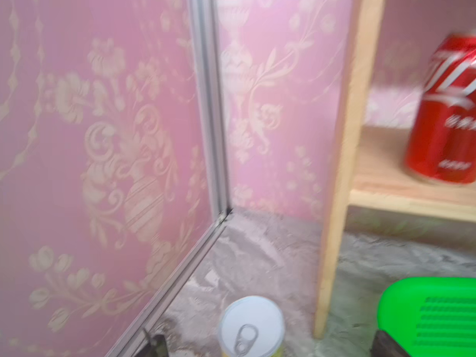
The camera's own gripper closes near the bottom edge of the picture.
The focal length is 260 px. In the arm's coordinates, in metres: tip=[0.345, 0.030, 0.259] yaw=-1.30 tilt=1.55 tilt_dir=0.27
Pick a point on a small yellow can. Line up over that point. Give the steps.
Small yellow can: pixel (251, 342)
Spot straight below the gripper: below the image
Gap right in the image ≈ -0.011 m
Gap up in the image ≈ 0.118 m
Image right, in the arm's axes = (cos(yaw), sin(yaw)) = (cos(-1.30), sin(-1.30)) = (0.267, -0.964)
Image up, in the arm's axes = (-sin(yaw), cos(yaw)) = (0.964, 0.267)
Move = gap right × image right + gap up × image up = -0.011 × (0.267, -0.964) + 0.118 × (0.964, 0.267) = (0.111, 0.042) m
New position = tip + move = (0.345, 0.030) + (0.111, 0.042) = (0.456, 0.072) m
Length of the move = √(0.111² + 0.042²) = 0.119 m
Lined up before the move (within 0.02 m)? 0.119 ≥ 0.02, so no
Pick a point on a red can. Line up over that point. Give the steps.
Red can: pixel (464, 107)
Spot straight below the gripper: below the image
Gap right in the image ≈ 0.145 m
Gap up in the image ≈ 0.146 m
Image right, in the arm's axes = (cos(yaw), sin(yaw)) = (cos(-1.30), sin(-1.30)) = (0.267, -0.964)
Image up, in the arm's axes = (-sin(yaw), cos(yaw)) = (0.964, 0.267)
Move = gap right × image right + gap up × image up = 0.145 × (0.267, -0.964) + 0.146 × (0.964, 0.267) = (0.179, -0.101) m
New position = tip + move = (0.345, 0.030) + (0.179, -0.101) = (0.524, -0.071) m
Length of the move = √(0.179² + (-0.101)²) = 0.206 m
Lined up before the move (within 0.02 m)? 0.206 ≥ 0.02, so no
